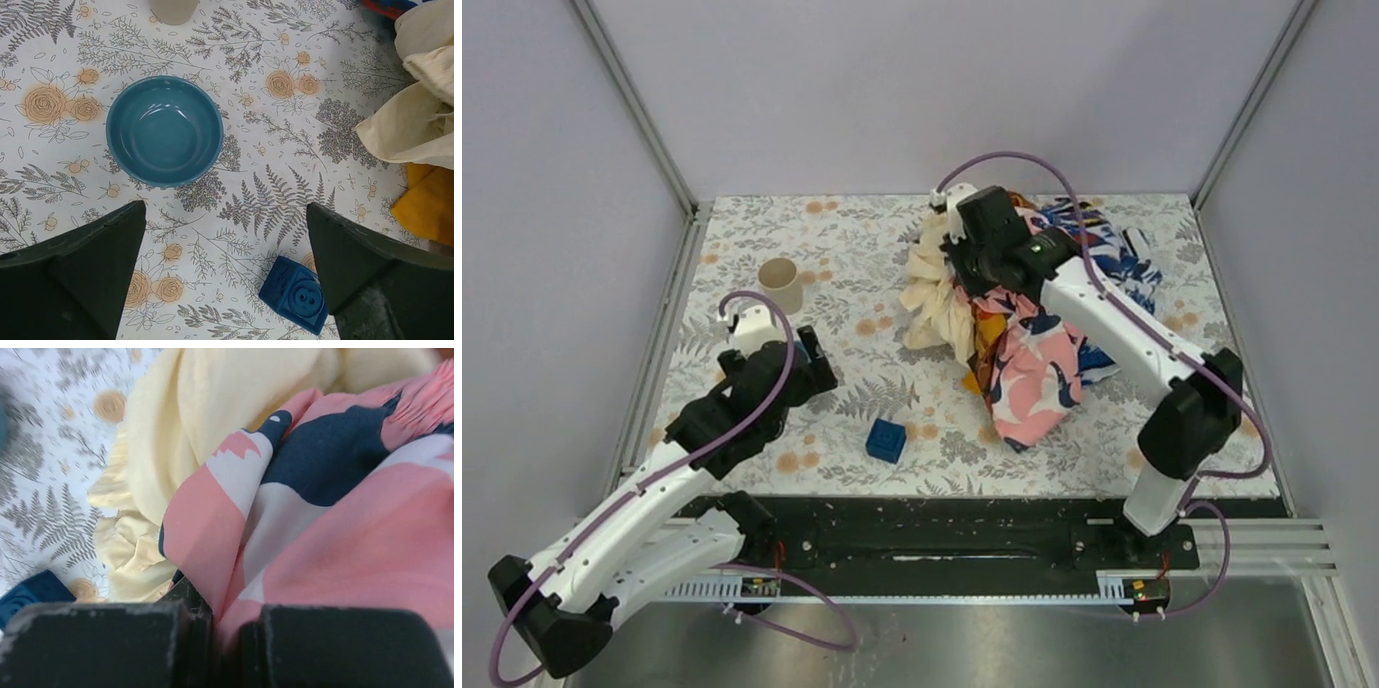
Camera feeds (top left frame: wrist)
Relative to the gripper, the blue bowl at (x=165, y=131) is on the left.
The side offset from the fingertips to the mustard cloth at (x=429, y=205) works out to 10.7 inches to the right.
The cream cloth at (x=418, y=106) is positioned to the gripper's right.
